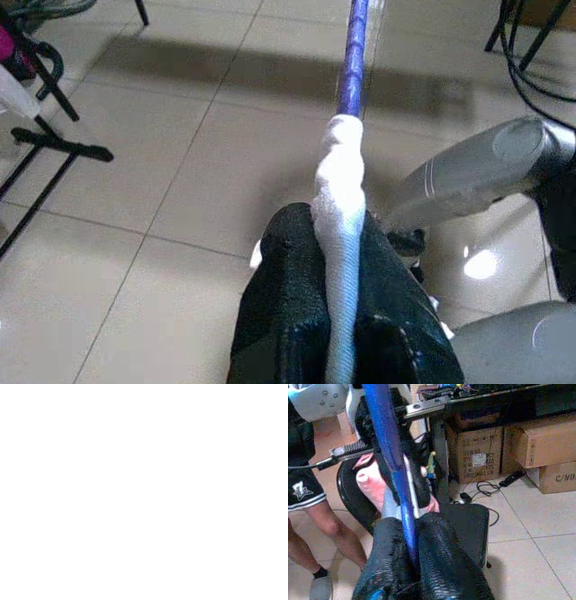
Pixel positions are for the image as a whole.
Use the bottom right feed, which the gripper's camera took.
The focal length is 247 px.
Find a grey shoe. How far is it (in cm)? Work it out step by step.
Location: (321, 590)
Endpoints: (309, 593), (332, 593)
Size in pixels = 332 - 309 = 23 px
True size ≈ 10.4 cm
Depth = focal length · true size / size in pixels = 247 · 10.4 / 23 = 111.7 cm
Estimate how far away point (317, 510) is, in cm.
95.6
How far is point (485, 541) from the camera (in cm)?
84.2
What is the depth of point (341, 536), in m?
1.04
